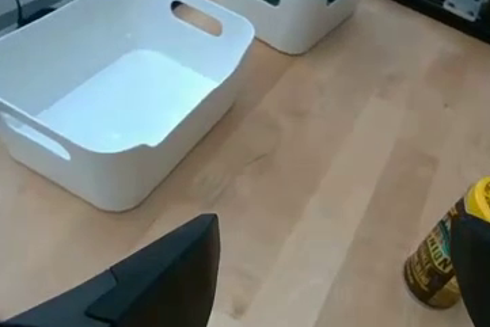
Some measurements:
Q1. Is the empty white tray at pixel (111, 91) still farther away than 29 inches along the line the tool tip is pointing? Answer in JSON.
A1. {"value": false}

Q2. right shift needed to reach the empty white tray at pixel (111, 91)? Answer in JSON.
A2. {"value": false}

